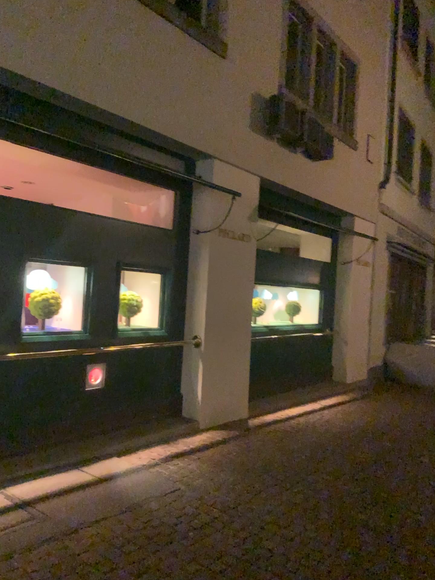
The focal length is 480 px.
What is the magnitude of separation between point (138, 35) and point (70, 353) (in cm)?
303

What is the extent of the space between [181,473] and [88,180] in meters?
2.89

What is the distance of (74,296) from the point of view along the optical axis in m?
4.71

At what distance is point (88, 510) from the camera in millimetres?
3346

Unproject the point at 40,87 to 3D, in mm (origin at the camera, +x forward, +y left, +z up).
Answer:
(3726, 1367, 1564)

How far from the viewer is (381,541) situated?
10.9 ft

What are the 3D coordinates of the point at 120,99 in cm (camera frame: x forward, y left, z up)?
(435, 88, 172)

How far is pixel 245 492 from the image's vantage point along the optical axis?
12.9 ft

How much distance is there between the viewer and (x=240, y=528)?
3336mm

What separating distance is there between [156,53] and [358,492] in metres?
4.45

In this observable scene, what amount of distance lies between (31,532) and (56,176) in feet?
9.60

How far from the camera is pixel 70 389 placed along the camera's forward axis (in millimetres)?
4499

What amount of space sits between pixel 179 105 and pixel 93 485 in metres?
3.61

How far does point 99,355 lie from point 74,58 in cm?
266

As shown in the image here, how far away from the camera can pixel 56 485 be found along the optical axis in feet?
12.0

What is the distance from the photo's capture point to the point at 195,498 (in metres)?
3.72

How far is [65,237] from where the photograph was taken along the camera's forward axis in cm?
437

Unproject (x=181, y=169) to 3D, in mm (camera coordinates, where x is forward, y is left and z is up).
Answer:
(4679, 349, 1168)
